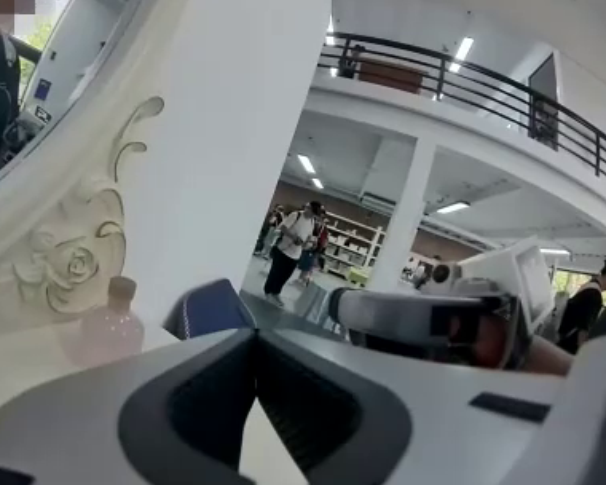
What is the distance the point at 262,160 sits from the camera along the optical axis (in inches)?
28.90

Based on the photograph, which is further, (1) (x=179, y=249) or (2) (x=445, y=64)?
(2) (x=445, y=64)

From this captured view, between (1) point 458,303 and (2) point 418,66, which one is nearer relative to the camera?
(1) point 458,303

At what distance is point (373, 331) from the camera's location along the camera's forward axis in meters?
0.14

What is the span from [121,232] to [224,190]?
331 millimetres

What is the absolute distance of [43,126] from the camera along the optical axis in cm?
13.4

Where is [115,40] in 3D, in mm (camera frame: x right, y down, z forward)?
(-193, -220, 155)

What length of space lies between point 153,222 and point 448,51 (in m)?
5.73

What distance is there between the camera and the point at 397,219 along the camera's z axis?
2606 mm

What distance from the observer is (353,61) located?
276.4 centimetres

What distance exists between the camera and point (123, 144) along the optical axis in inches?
8.44

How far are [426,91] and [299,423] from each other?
3715 mm

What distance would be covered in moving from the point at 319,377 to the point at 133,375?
0.192 ft

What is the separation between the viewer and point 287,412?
88 millimetres

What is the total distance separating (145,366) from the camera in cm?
6.7

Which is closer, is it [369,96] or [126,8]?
[126,8]

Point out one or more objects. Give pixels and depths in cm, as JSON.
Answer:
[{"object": "bottle", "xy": [104, 324], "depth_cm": 20.8}]

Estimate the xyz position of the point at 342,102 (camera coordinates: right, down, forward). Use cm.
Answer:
(53.4, -166.9, 268.0)
